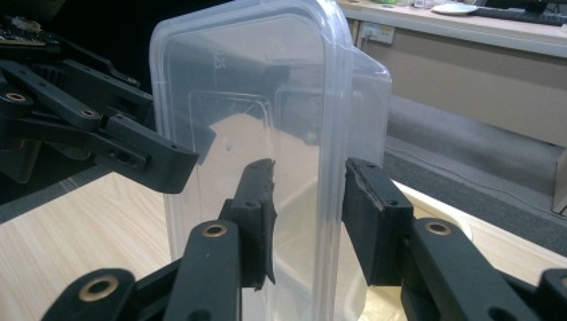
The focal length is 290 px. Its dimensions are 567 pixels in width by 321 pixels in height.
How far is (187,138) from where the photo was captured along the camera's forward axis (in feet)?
0.523

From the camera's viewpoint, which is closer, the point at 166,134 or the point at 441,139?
the point at 166,134

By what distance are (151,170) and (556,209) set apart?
1.894 metres

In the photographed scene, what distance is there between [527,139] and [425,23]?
1.235m

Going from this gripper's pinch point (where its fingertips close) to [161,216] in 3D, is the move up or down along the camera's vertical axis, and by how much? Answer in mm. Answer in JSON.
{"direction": "down", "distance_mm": 79}

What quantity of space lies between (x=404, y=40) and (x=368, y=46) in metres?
0.202

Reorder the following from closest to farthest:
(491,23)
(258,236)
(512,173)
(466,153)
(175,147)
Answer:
(258,236)
(175,147)
(491,23)
(512,173)
(466,153)

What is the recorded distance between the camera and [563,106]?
4.186 feet

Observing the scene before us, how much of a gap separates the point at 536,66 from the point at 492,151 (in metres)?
0.708

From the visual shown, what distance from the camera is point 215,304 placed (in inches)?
1.76

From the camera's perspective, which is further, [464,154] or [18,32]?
[464,154]

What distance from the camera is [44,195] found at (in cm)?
130.1

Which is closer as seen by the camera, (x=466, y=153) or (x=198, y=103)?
(x=198, y=103)

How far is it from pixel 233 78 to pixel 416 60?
166.2 cm

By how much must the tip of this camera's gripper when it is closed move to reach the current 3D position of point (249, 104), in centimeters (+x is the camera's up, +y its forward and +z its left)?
(3.5, 2.4, 2.4)

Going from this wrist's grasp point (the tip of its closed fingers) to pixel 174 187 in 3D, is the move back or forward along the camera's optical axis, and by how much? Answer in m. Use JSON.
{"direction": "forward", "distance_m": 0.022}

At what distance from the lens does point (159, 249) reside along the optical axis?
41.5 centimetres

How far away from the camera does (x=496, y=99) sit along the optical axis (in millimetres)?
1403

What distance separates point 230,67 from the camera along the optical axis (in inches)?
5.30

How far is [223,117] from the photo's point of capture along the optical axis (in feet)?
0.470

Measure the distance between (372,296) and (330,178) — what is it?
33.0 cm

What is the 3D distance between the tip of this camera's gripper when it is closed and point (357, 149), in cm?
2.4

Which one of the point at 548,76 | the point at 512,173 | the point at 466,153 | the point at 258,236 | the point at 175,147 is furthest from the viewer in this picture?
the point at 466,153

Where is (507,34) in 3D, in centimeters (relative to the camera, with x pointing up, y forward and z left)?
(56.3, 127.2, -99.5)

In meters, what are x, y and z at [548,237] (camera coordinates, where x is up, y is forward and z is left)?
(-0.340, 1.291, -1.194)

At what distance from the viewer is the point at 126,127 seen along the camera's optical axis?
0.123 meters

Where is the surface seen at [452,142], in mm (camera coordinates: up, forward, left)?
(126, 1906, -1125)
